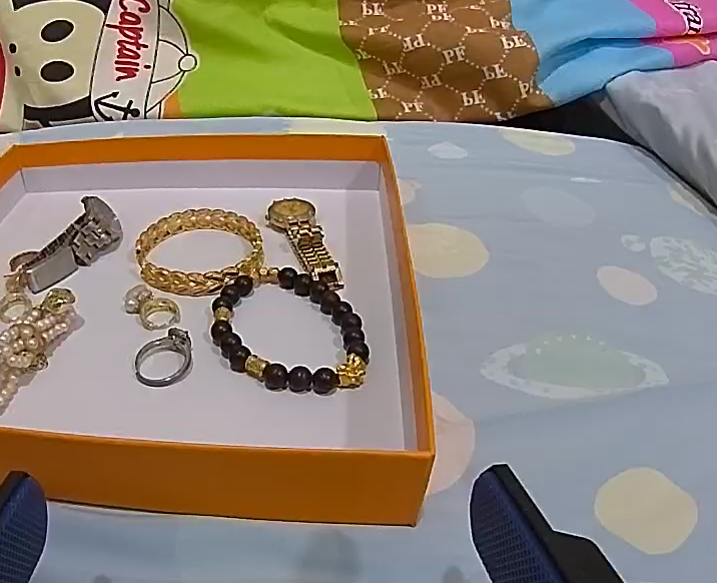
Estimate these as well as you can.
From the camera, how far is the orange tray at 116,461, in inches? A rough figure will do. 6 in.
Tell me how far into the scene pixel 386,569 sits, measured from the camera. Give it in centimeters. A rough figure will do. 15 cm.
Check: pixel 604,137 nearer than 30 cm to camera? No.
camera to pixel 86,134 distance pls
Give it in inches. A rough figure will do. 15 in.
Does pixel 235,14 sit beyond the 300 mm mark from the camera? Yes.
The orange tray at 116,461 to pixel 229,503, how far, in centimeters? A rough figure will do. 3 cm.
